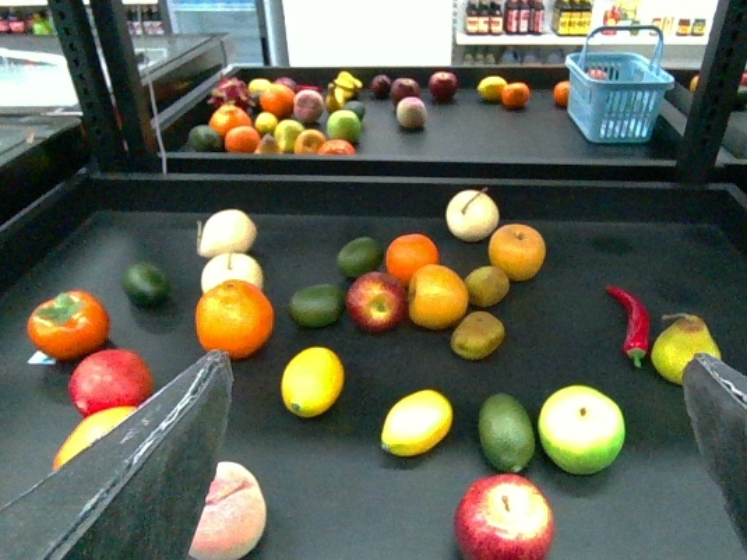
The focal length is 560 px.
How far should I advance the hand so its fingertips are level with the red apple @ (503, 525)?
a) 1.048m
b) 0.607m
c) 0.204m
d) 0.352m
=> c)
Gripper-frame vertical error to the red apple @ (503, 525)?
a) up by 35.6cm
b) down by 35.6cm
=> b)
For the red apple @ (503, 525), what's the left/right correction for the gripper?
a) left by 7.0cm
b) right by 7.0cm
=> b)
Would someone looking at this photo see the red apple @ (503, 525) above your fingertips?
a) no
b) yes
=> a)
